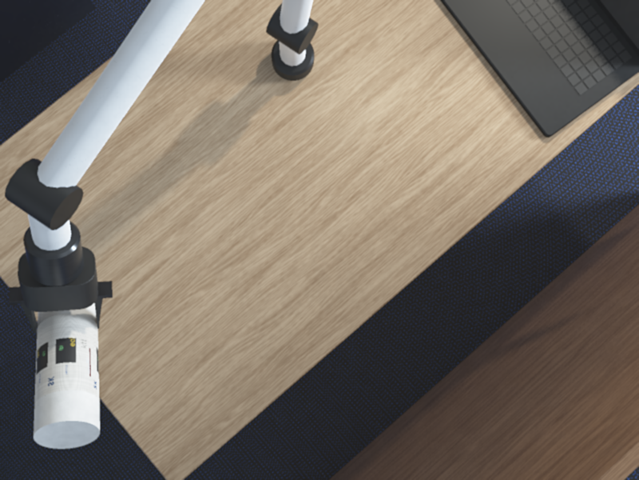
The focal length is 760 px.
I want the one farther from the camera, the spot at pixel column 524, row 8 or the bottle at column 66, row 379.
the spot at pixel column 524, row 8
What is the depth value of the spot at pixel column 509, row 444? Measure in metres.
1.19 m
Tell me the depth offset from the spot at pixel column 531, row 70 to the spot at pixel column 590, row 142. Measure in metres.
0.83 m
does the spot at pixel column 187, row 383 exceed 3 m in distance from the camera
nope
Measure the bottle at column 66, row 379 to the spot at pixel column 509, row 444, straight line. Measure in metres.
0.68 m
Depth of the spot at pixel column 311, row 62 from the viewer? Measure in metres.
1.22 m
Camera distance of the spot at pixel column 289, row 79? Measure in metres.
1.24 m
